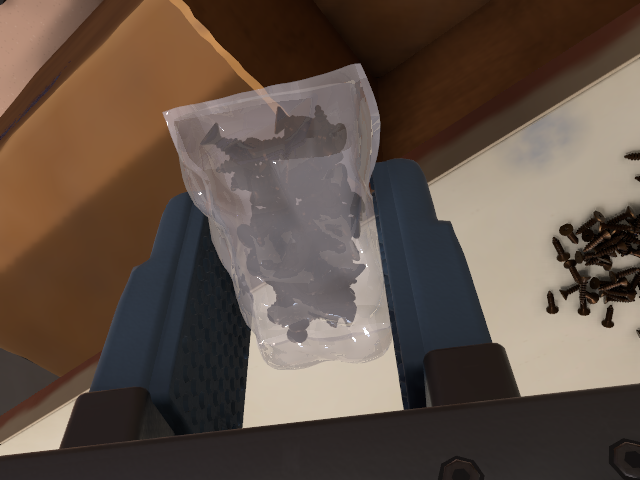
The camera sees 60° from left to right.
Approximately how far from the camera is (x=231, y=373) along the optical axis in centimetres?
11.3

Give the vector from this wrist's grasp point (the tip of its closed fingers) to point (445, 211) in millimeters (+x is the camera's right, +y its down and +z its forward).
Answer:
(51, -11, 79)

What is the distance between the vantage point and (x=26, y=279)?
1.926ft

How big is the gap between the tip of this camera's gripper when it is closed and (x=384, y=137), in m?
0.257

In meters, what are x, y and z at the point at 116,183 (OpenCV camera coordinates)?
(-0.187, -0.052, 0.505)

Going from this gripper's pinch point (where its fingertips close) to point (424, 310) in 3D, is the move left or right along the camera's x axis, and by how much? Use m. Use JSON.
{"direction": "right", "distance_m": 0.019}

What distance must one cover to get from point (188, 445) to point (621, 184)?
0.192m

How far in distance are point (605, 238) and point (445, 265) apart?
15.6 cm

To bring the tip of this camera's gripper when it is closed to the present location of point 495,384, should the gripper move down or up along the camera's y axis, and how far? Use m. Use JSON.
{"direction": "down", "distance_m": 0.019}

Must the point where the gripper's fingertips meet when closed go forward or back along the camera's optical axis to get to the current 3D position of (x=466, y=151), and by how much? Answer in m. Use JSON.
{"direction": "forward", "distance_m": 0.066}

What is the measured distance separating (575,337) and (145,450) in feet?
0.808

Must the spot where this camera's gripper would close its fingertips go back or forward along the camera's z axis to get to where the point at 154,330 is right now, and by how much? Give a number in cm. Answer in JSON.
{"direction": "back", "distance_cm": 4.0}

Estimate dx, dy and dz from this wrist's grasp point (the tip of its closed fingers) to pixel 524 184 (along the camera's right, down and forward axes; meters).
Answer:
(0.079, -0.020, 0.071)

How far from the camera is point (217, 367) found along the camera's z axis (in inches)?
4.13

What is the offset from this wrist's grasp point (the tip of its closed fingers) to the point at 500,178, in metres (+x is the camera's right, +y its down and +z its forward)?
(0.069, -0.022, 0.069)

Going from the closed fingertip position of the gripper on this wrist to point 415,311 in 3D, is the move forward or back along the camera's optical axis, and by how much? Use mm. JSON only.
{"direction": "back", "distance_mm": 46}

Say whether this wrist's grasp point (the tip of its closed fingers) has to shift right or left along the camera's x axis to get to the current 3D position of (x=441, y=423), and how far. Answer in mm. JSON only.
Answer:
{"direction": "right", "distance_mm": 17}

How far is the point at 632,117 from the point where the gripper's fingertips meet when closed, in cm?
12.7

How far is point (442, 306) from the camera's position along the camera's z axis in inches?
3.31

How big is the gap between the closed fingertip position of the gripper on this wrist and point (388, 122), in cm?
26.8
